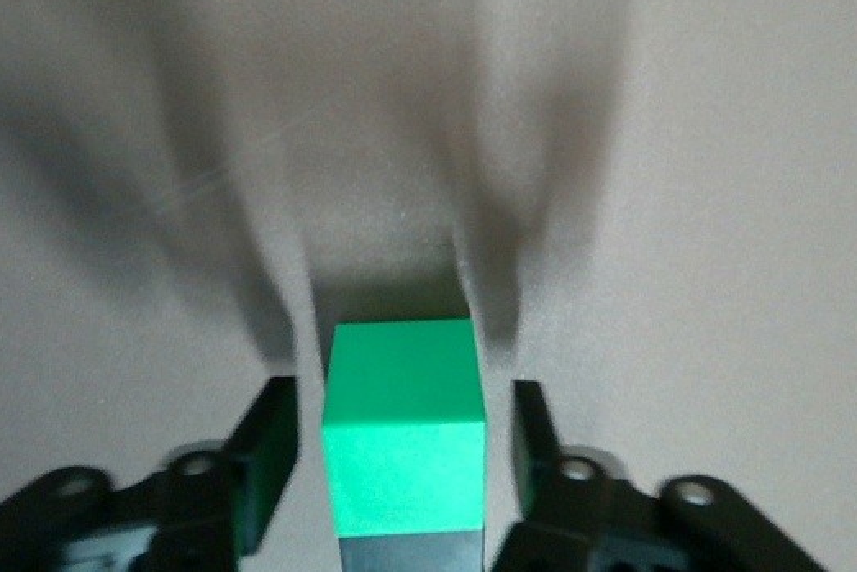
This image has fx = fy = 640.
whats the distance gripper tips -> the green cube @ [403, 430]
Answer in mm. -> 48 millimeters
